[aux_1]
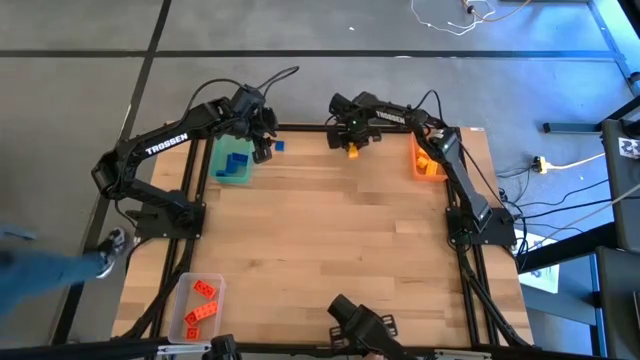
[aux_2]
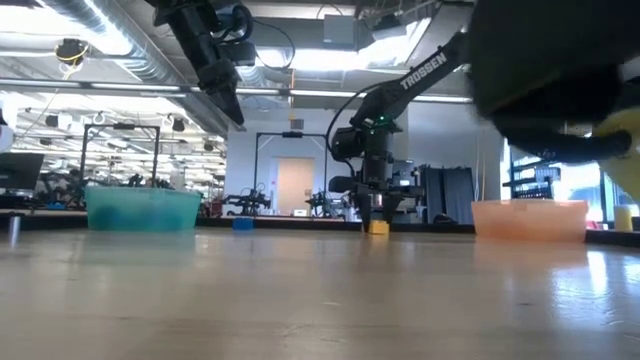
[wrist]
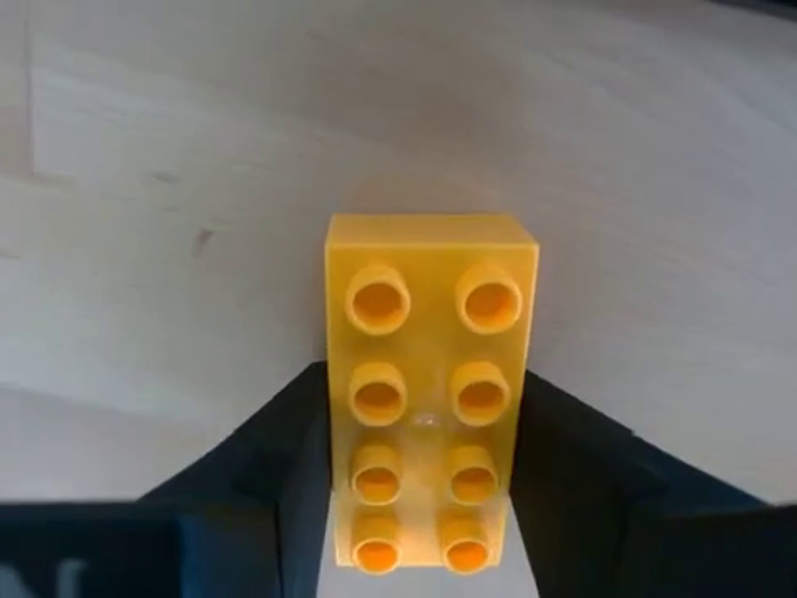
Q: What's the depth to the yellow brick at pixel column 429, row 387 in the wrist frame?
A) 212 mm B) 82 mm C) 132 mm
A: B)
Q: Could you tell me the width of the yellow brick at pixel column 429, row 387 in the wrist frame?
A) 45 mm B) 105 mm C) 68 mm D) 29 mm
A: D)
